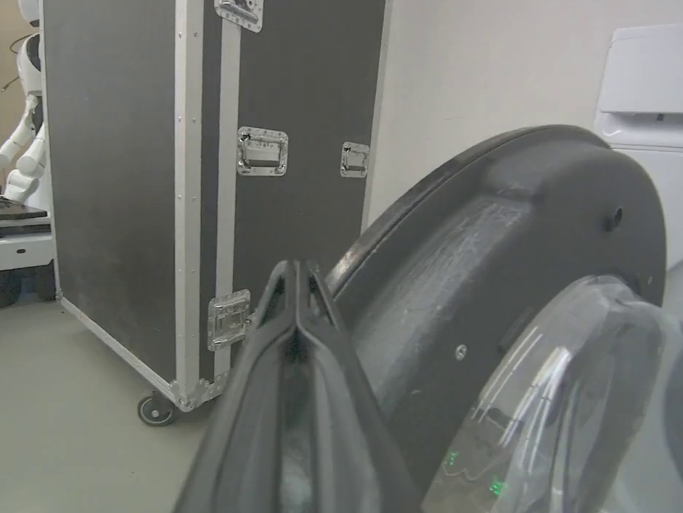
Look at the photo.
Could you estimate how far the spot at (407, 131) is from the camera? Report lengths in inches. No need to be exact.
45 in
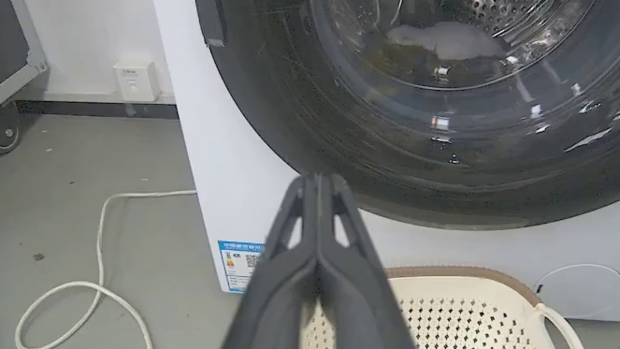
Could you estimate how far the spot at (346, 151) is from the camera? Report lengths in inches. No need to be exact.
19 in
